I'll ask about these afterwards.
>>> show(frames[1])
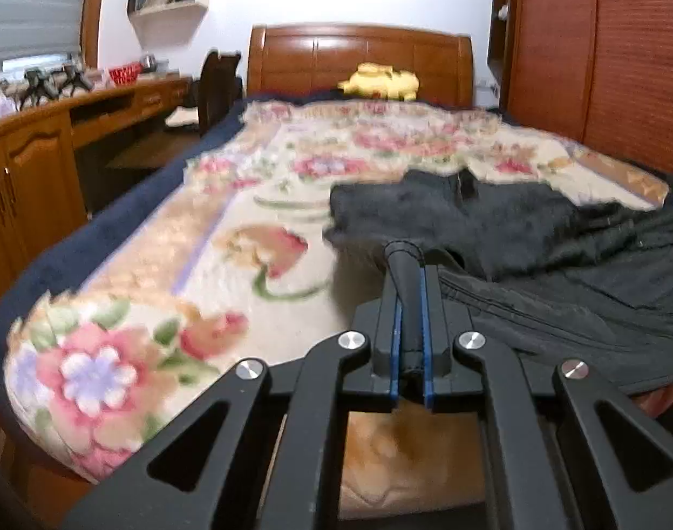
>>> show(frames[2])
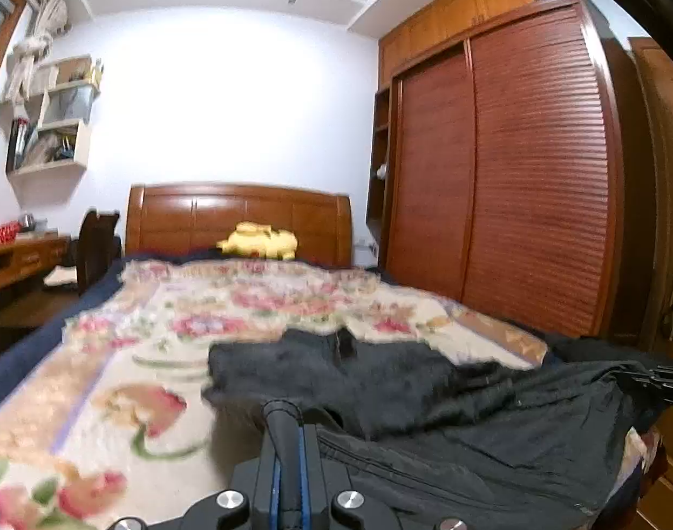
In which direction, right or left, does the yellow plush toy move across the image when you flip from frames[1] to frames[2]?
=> left
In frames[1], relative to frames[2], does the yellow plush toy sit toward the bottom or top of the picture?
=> top
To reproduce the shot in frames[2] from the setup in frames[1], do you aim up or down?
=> up
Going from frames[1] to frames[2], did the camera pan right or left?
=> right
